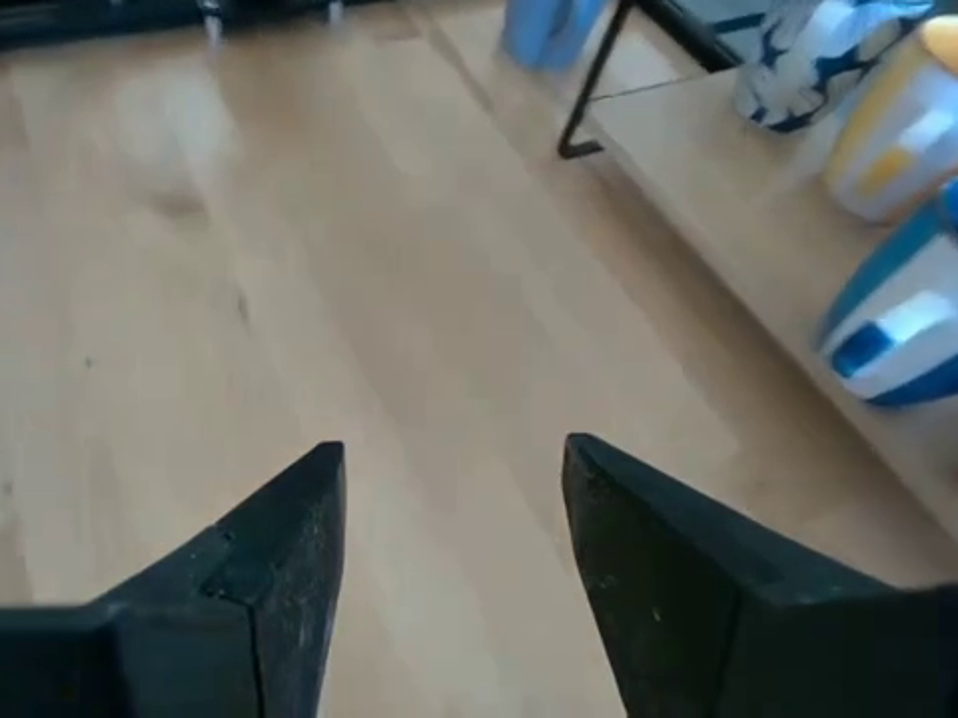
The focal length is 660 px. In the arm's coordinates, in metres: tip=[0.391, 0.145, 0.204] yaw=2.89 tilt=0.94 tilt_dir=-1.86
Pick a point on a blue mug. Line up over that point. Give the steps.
Blue mug: at (929, 320)
Spot straight below the gripper: (388, 666)
Gap right in the image: about 0.232 m
Gap up in the image: about 0.128 m
Image right, in the arm's axes = (cos(yaw), sin(yaw)) = (cos(2.89), sin(2.89)) = (-0.969, 0.249)
Image up, in the arm's axes = (-sin(yaw), cos(yaw)) = (-0.249, -0.969)
Move = gap right * image right + gap up * image up = 0.232 * (-0.969, 0.249) + 0.128 * (-0.249, -0.969) = (-0.257, -0.066) m
Goal = tip + move = (0.391, 0.145) + (-0.257, -0.066) = (0.134, 0.079) m
Distance to move = sqrt((-0.257)^2 + (-0.066)^2) = 0.265 m
Lined up before the move (within 0.02 m)? 0.265 >= 0.02, so no
